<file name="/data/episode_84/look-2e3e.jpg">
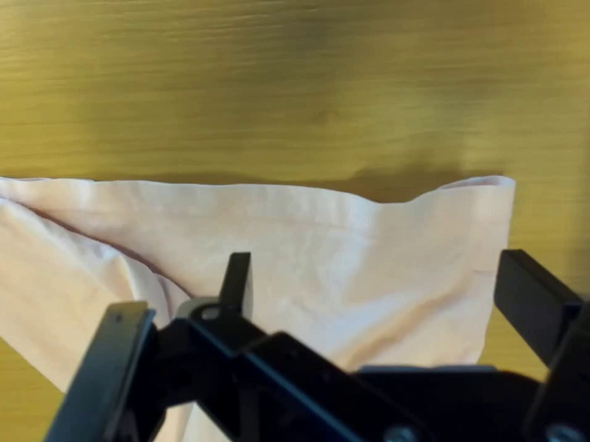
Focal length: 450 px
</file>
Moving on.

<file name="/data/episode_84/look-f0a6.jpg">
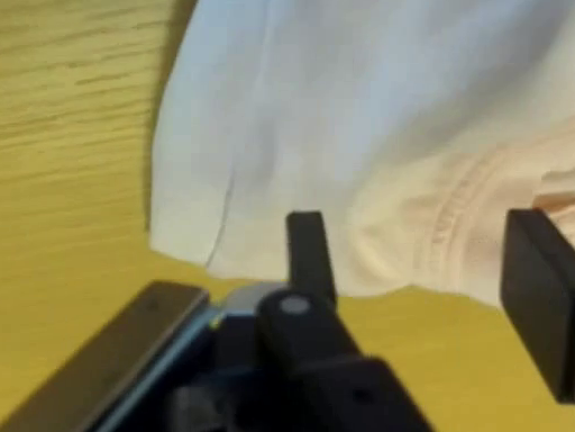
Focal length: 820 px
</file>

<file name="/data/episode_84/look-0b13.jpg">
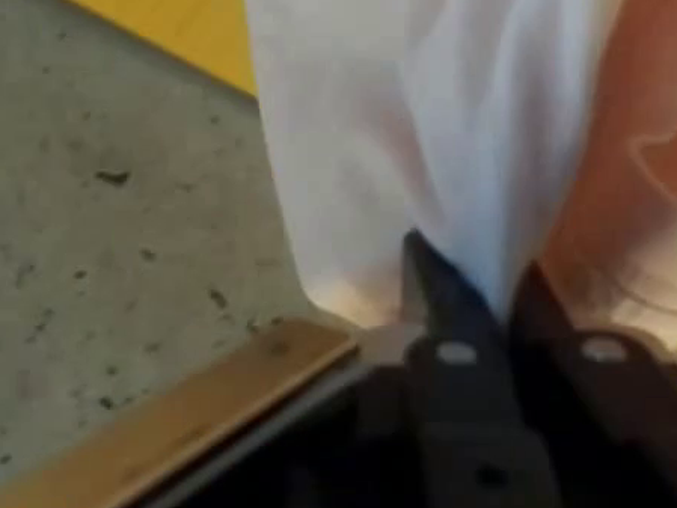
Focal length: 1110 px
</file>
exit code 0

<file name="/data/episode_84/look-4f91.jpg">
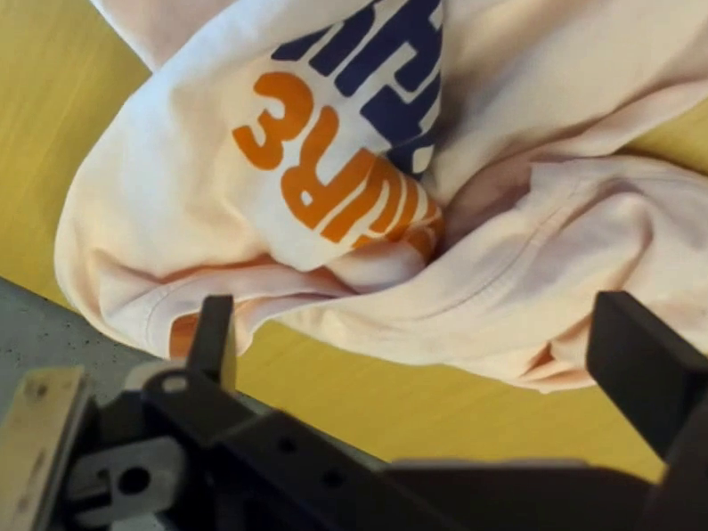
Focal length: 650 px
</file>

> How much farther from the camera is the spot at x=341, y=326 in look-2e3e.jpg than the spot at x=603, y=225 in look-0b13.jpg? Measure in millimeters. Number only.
81
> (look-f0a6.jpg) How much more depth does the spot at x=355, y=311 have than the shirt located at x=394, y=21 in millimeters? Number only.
102
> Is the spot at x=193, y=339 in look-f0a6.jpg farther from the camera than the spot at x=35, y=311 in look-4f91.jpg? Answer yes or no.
no
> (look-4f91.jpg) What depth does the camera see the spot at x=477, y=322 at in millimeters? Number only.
272
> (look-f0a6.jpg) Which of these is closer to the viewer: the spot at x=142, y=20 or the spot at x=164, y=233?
spot at x=142, y=20
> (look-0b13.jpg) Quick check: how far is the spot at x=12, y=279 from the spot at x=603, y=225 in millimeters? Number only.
195
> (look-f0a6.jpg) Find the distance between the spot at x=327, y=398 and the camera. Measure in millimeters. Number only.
96
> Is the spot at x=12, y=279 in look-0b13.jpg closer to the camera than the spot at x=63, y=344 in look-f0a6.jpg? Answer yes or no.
no
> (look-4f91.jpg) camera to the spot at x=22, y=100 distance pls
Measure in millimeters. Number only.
257
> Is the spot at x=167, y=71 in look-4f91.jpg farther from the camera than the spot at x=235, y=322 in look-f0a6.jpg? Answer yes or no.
yes
